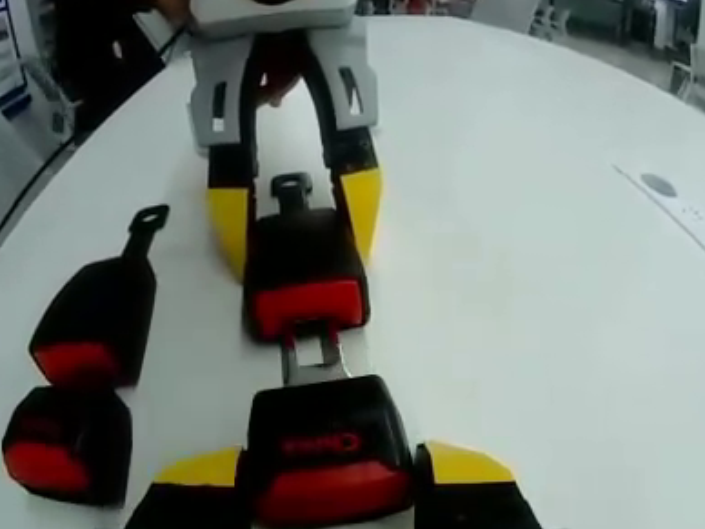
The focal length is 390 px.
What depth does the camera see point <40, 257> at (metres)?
0.227 metres
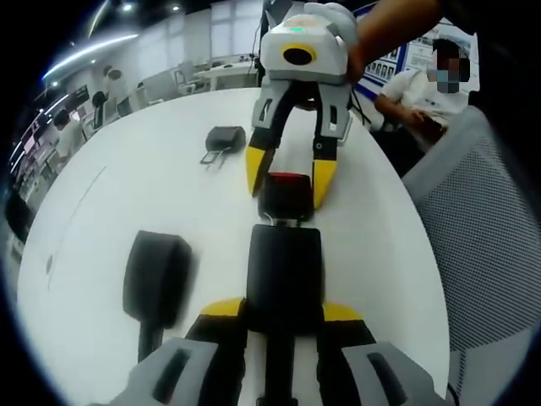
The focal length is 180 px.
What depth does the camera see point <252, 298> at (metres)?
0.096 metres
